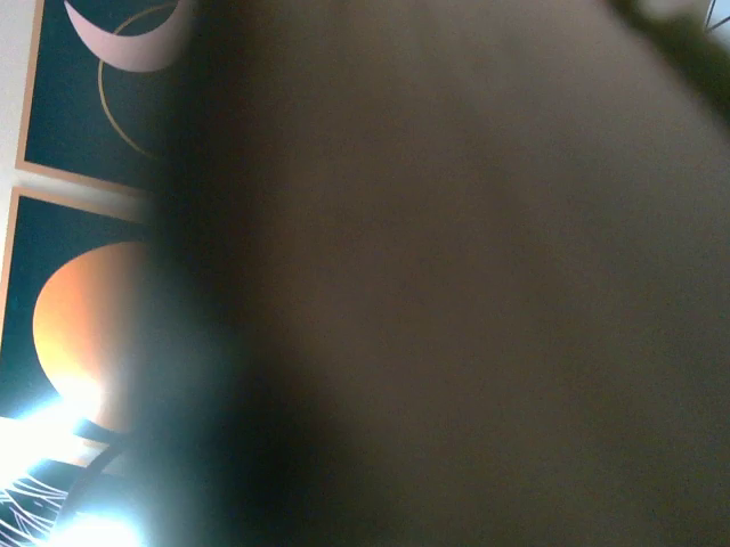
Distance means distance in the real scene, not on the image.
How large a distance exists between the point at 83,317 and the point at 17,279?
0.116m

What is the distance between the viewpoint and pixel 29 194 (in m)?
0.548

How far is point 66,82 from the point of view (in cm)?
54.1

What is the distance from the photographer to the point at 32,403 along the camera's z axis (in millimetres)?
562

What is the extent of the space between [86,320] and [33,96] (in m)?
0.282

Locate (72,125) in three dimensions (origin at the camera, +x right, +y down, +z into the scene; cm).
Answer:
(-35.6, -18.6, 54.4)

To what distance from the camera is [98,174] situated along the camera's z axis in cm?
54.7

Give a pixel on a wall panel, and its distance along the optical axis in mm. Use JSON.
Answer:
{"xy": [80, 319], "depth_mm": 522}

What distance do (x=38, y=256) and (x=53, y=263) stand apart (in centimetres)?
2.0

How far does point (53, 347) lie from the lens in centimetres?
52.8

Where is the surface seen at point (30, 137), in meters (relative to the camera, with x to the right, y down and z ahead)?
(-0.408, -0.172, 0.545)

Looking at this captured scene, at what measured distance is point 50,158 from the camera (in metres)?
0.546

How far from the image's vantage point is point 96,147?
545mm

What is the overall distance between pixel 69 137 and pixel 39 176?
0.060 meters

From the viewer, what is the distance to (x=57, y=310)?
52.3cm
